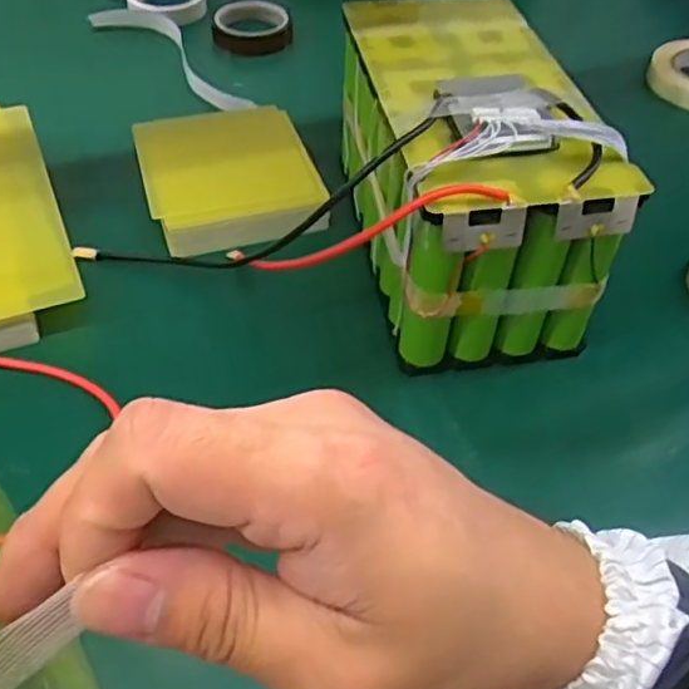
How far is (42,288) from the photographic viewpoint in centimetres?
50.9

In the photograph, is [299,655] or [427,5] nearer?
[299,655]

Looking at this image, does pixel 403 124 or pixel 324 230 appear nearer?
pixel 403 124

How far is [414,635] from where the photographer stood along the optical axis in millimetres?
149

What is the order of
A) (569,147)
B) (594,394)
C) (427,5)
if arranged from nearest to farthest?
(569,147) → (594,394) → (427,5)

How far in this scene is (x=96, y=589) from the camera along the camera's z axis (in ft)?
0.49

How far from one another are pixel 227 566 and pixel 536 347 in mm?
404

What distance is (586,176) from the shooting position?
428mm

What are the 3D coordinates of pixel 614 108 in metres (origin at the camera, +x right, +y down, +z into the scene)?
(0.306, -0.268, 0.827)

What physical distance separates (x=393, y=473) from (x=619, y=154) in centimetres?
34.9

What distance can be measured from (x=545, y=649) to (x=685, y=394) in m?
0.37

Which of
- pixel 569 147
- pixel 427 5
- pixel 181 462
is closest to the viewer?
pixel 181 462

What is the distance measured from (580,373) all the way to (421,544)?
15.59 inches

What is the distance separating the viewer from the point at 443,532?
0.16 meters

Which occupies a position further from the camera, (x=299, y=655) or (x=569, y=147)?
(x=569, y=147)

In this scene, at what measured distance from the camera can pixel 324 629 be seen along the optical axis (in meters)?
0.15

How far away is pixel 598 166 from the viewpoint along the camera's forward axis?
1.413 feet

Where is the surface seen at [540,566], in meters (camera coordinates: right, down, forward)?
(0.050, 0.056, 0.182)

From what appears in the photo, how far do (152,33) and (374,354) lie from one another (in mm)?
495

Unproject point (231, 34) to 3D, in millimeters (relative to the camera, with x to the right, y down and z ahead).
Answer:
(-126, -346, 820)

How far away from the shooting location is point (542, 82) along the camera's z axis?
1.643 feet

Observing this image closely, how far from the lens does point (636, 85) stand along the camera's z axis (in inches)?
31.40

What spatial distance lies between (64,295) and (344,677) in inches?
16.62
